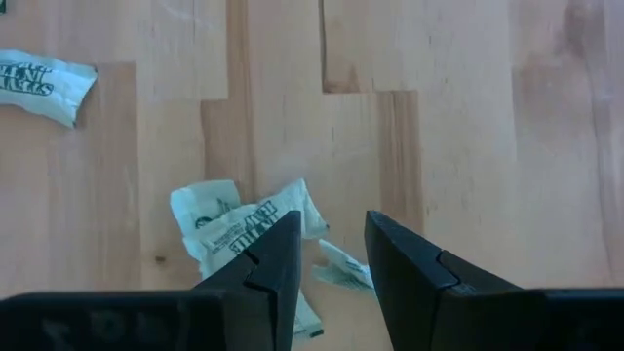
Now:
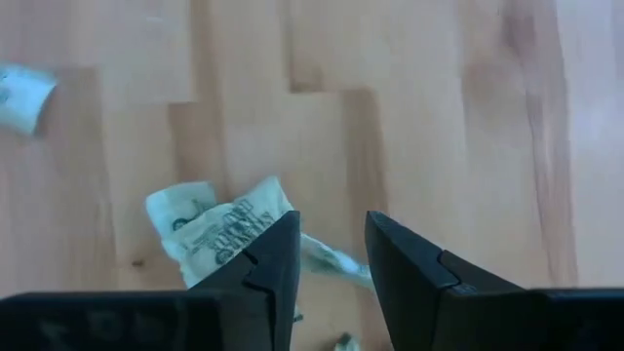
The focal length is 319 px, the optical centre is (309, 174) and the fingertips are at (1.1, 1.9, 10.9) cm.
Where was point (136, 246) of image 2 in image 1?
[160, 243]
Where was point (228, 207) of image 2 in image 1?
[252, 208]
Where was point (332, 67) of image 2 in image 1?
[370, 68]
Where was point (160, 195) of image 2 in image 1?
[184, 192]
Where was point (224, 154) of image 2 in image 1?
[253, 154]
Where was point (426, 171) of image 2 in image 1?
[469, 179]
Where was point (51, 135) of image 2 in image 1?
[89, 127]
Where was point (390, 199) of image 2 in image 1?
[426, 209]
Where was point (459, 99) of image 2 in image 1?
[510, 104]
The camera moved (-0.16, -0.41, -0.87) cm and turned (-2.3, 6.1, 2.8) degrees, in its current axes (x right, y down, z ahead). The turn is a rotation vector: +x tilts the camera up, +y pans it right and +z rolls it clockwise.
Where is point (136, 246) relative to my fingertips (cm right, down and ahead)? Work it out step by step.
Same point in image 1: (160, 243)
Lens distortion: small
With the camera's turn undone = (160, 243) rotated by (2.3, -6.1, -2.8) degrees = (121, 242)
Shift in x = 121 − 136 = -15 px
Pixels from centre = 121 − 309 = -188 px
Depth = (focal length × move right − pixels from centre × move ahead) ÷ shift = (319 × (-0.16) − (-188) × (-0.87)) ÷ (-15) = (-51.04 − 163.56) ÷ (-15) = -214.6 ÷ (-15) = 14.3 cm
Right of the camera = (x − centre x) × depth ÷ focal length = (136 − 309) × 14.3 ÷ 319 = -7.8 cm
Down from the camera = (y − centre y) × depth ÷ focal length = (246 − 174) × 14.3 ÷ 319 = 3.2 cm
Offset = (right, down, depth) − fingertips = (-7.8, 3.2, 14.3) − (1.1, 1.9, 10.9) = (-8.9, 1.3, 3.4) cm
Is that point where the fingertips would close? no
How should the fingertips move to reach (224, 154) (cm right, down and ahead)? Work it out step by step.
Same point in image 1: (253, 154)
Lens distortion: small
With the camera's turn undone = (253, 154) rotated by (2.3, -6.1, -2.8) degrees = (216, 144)
Shift in y = 144 − 154 = -10 px
Pixels from centre = 144 − 174 = -30 px
Depth = (focal length × move down − pixels from centre × move ahead) ÷ shift = (319 × (-0.41) − (-30) × (-0.87)) ÷ (-10) = (-130.79 − 26.1) ÷ (-10) = -156.89 ÷ (-10) = 15.7 cm
Right of the camera = (x − centre x) × depth ÷ focal length = (224 − 309) × 15.7 ÷ 319 = -4.2 cm
Down from the camera = (y − centre y) × depth ÷ focal length = (154 − 174) × 15.7 ÷ 319 = -1.0 cm
Offset = (right, down, depth) − fingertips = (-4.2, -1.0, 15.7) − (1.1, 1.9, 10.9) = (-5.3, -2.9, 4.8) cm
Is that point where the fingertips would close? no
